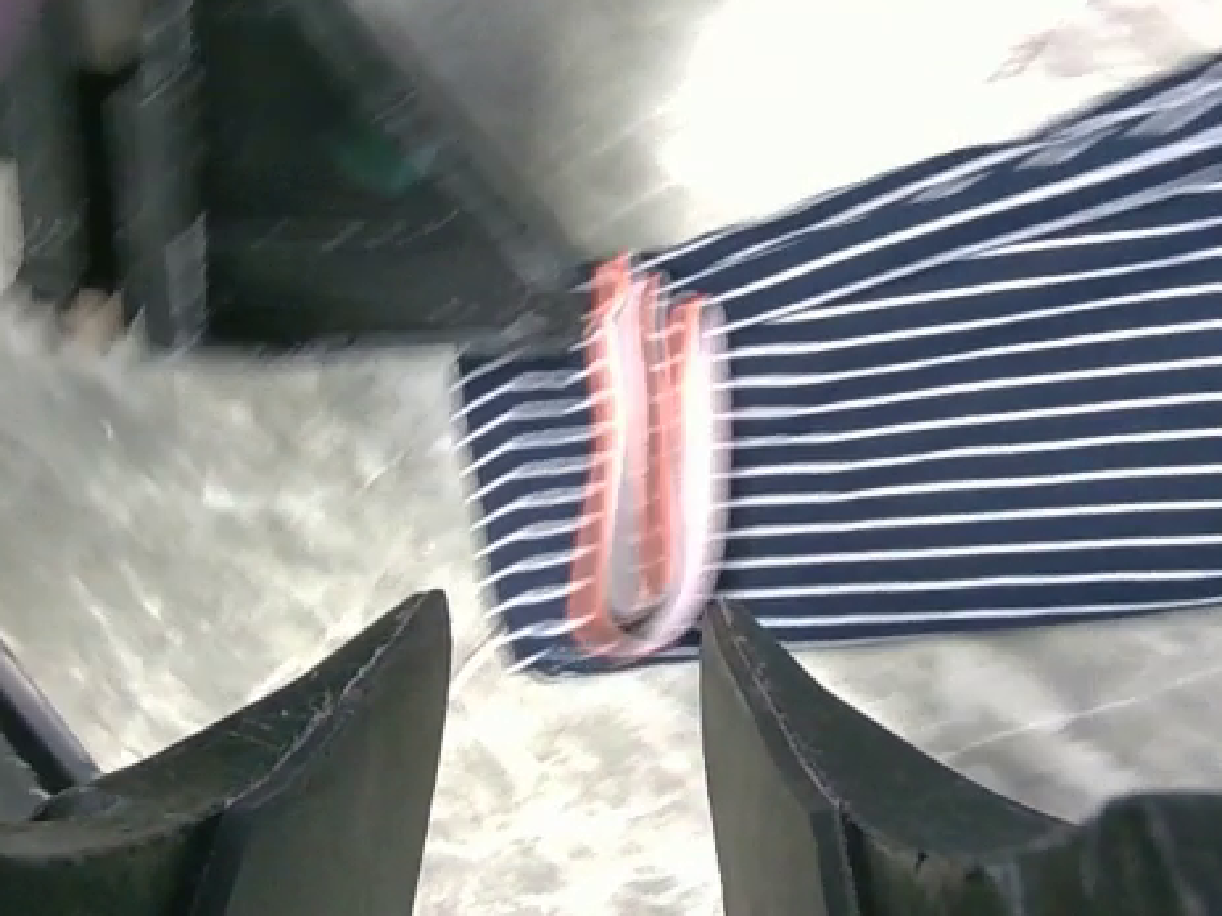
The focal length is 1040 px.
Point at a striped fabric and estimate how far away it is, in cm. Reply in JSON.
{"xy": [1093, 368], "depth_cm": 19.2}
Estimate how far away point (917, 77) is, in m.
0.207
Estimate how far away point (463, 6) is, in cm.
24.2
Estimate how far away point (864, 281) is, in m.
0.207
